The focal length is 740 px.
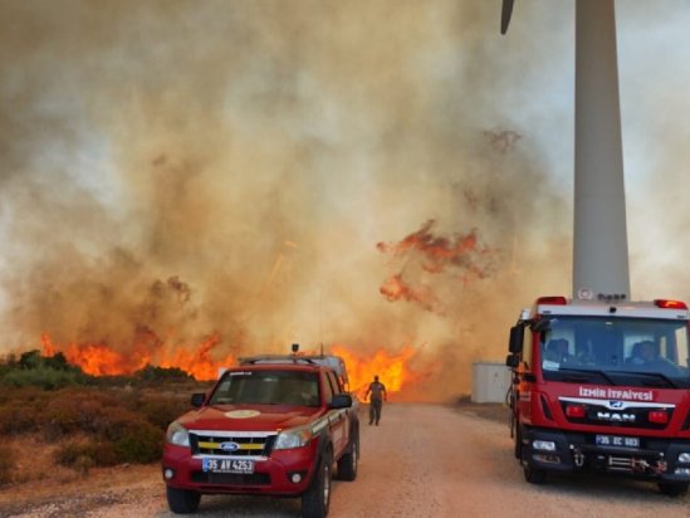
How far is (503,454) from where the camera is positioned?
18610mm

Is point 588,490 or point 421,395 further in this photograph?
point 421,395

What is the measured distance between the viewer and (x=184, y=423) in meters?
9.38

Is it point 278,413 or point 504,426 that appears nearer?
point 278,413

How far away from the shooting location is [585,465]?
40.8 feet

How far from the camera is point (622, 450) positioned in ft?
40.2

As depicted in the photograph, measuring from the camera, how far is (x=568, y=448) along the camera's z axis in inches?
491

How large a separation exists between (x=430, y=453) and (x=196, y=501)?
367 inches

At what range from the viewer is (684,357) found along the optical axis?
12430 millimetres

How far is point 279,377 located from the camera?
11.0 m

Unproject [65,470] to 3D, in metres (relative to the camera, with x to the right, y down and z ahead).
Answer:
(-5.90, 4.49, 15.36)

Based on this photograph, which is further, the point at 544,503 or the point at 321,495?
the point at 544,503

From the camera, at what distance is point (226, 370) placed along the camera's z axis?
1129 centimetres

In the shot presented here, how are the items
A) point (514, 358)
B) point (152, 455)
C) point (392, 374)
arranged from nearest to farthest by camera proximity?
point (514, 358)
point (152, 455)
point (392, 374)

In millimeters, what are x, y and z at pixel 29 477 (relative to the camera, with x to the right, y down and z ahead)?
(-6409, 4436, 14705)

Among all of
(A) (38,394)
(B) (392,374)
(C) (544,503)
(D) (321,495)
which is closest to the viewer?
(D) (321,495)

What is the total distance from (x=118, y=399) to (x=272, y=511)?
17.8 m

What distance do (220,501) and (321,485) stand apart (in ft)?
7.68

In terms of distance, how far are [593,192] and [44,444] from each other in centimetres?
2235

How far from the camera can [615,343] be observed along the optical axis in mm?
12778

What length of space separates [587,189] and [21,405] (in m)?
22.4

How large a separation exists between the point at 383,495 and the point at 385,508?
1.12 meters

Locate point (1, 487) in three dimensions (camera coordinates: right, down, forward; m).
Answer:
(-6.53, 4.35, 13.74)
